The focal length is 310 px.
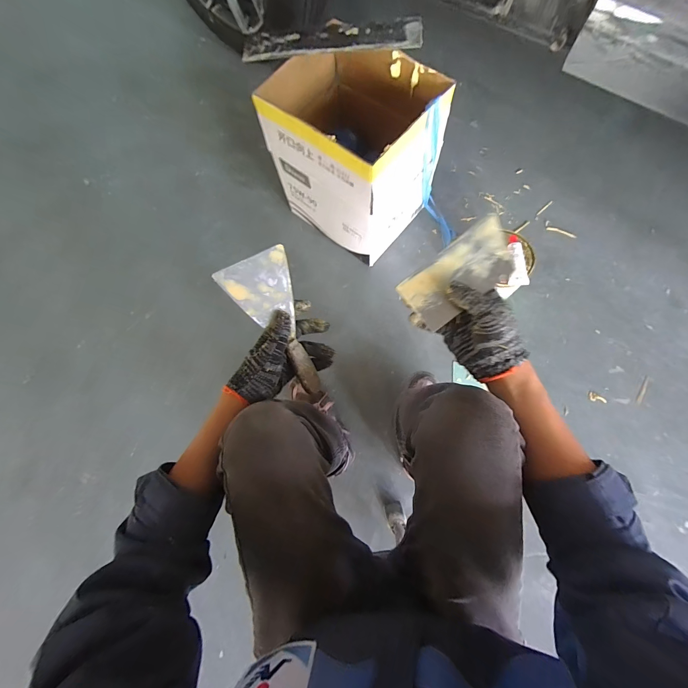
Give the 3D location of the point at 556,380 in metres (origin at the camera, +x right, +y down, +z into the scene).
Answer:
(0.561, 0.096, 0.810)

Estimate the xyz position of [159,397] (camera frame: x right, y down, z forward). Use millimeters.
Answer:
(-525, 151, 869)

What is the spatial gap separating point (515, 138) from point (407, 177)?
0.58 metres

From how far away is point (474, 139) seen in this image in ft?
3.44

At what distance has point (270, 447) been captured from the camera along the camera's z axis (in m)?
0.33

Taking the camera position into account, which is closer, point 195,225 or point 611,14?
point 611,14

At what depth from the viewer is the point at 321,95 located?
0.80 m

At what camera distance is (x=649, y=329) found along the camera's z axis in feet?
2.72

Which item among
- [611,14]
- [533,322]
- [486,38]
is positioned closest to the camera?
[611,14]

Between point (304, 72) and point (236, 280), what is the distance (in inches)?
25.74

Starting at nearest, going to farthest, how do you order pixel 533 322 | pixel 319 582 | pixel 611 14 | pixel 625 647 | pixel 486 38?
pixel 625 647
pixel 319 582
pixel 611 14
pixel 533 322
pixel 486 38

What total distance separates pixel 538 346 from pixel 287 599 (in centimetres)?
81.8

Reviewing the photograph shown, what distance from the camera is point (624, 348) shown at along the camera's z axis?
823 millimetres

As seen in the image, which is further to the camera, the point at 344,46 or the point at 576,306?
the point at 576,306

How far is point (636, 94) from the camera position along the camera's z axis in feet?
2.00

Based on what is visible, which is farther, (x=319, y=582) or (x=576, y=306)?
(x=576, y=306)

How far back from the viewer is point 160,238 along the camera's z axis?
1049 mm

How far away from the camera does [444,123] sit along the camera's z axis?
2.234 feet

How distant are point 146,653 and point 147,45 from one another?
5.723 feet

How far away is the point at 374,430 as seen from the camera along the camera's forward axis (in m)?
0.81

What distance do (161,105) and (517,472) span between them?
1.55 meters

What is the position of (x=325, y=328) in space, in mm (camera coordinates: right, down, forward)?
(-27, -23, 448)

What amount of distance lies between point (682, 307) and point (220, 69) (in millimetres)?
1674
